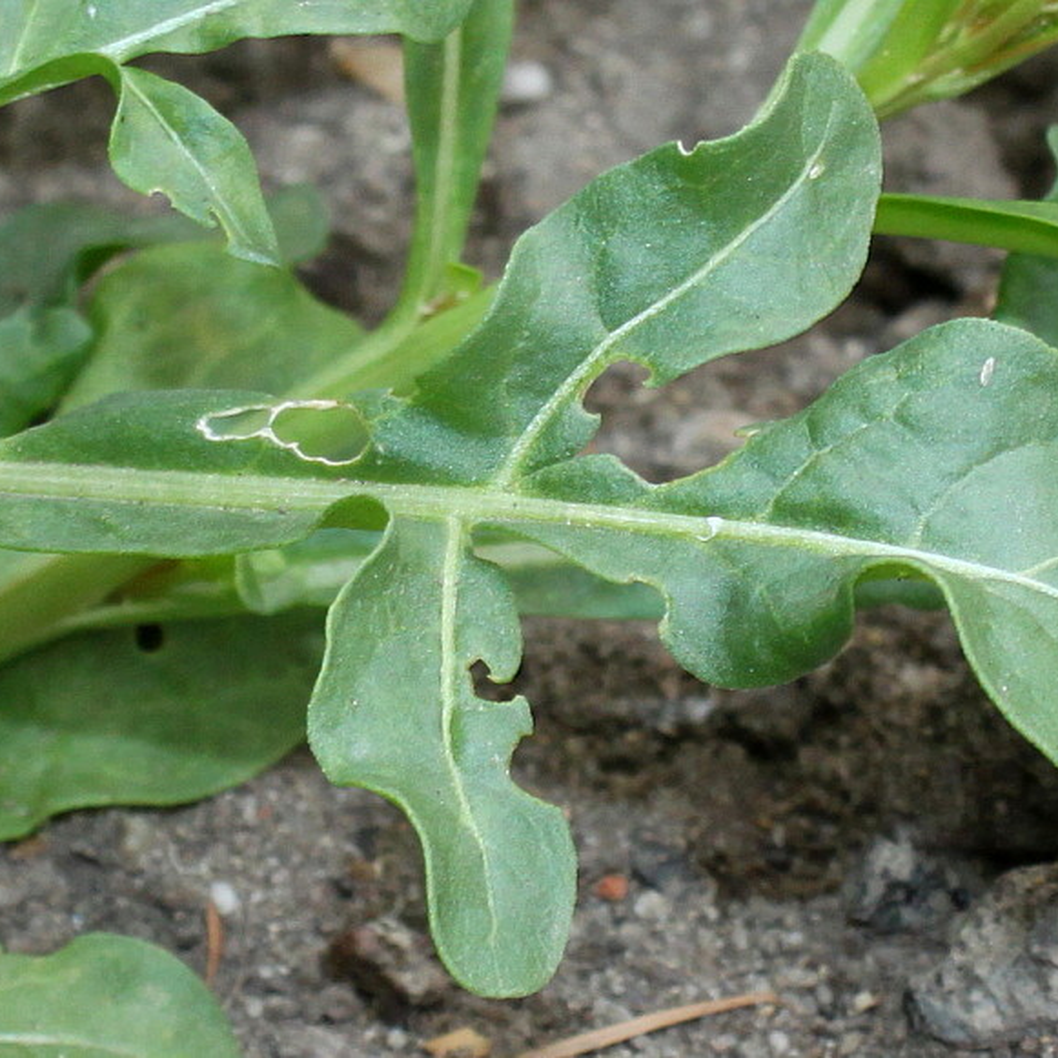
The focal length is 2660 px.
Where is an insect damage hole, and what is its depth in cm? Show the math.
Location: (295, 428)
Endpoints: (195, 423), (366, 436)
Size in the image = √((366 − 195)² + (436 − 423)²) = 171 px
Real size ≈ 1.5 cm
Distance from the camera = focal length × real size ÷ size in the image = 2660 × 1.5 ÷ 171 = 23.3 cm
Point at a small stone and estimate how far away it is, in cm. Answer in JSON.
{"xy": [1049, 947], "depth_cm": 21.5}
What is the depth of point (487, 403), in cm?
20.7
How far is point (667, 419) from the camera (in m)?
0.271
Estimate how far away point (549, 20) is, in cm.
30.3
